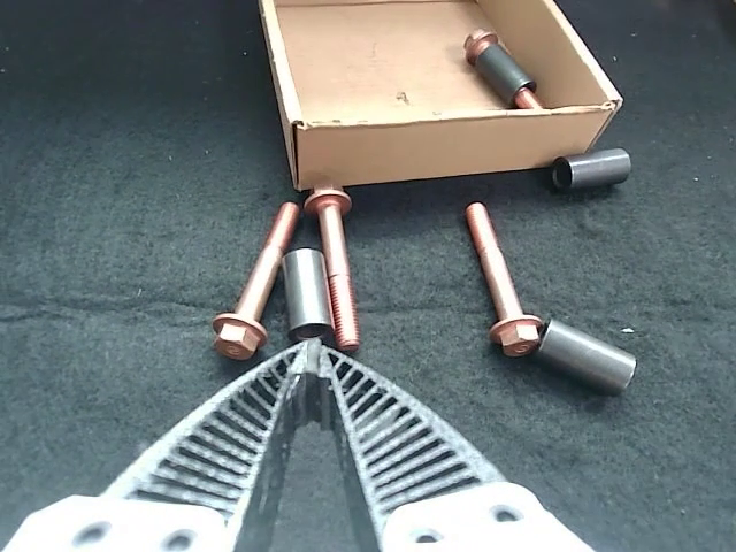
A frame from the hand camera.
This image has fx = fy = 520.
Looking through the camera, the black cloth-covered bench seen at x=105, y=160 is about 29.4 cm away.
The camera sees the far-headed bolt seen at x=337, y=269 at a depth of 23.7 cm.
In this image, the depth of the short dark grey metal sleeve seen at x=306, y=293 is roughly 22.2 cm.
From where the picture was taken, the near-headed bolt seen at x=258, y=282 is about 23.4 cm away.
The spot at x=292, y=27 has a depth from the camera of 38.5 cm.
